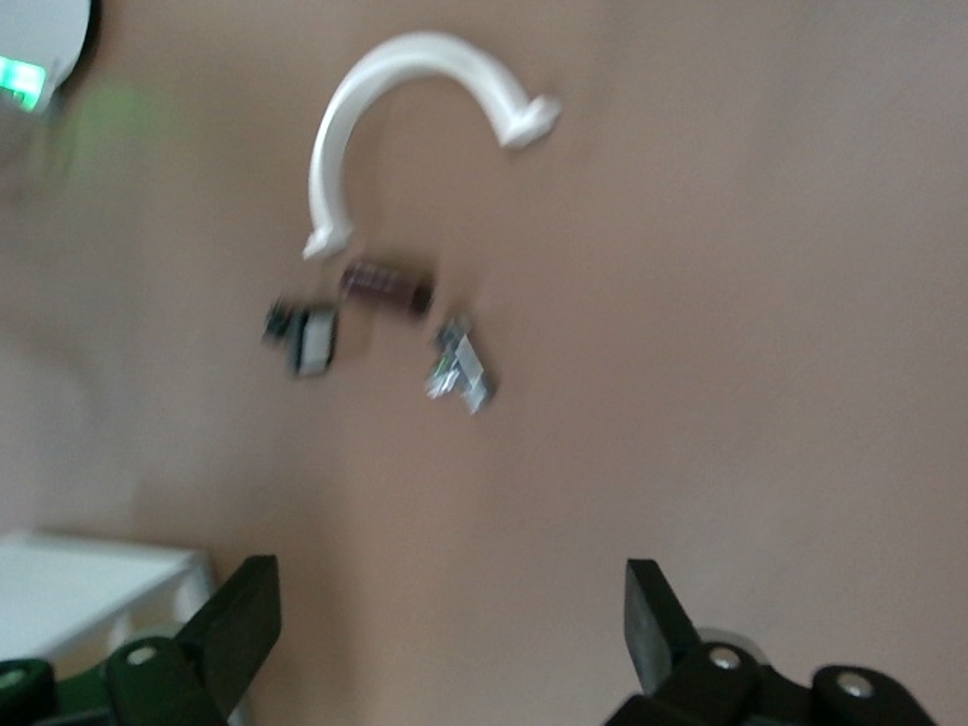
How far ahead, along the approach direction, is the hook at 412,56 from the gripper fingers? Roughly 9.0 inches.
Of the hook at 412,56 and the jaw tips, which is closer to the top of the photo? The hook at 412,56 is closer to the top edge than the jaw tips.
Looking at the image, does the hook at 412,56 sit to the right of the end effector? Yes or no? no
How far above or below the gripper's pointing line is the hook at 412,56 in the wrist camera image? Move 9.5 inches up.
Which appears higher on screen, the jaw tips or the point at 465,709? In the image, the jaw tips appear higher than the point at 465,709.
